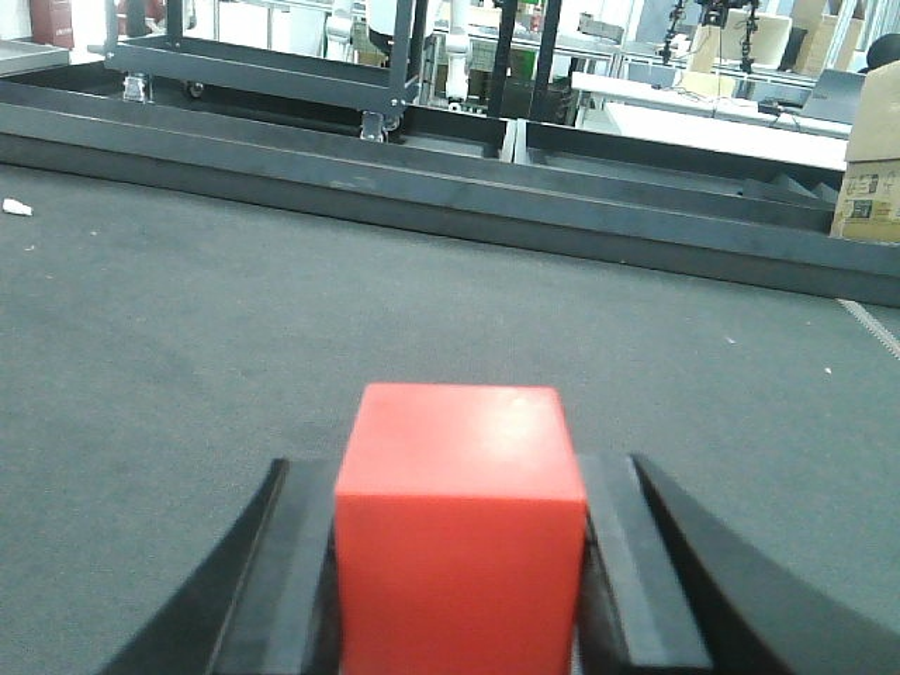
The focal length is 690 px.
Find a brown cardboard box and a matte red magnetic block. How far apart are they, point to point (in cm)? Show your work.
Brown cardboard box: at (872, 184), depth ≈ 99.1 cm
Matte red magnetic block: at (460, 528), depth ≈ 9.2 cm
Offset in the image plane ≈ 63.3 cm
Depth offset = 99.1 - 9.2 = 89.9 cm
Distance = √(offset in the image plane² + depth offset²) = √(63.3² + 89.9²) = 109.9 cm
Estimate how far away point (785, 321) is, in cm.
82.4
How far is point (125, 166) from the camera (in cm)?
91.2
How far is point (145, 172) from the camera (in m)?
0.91
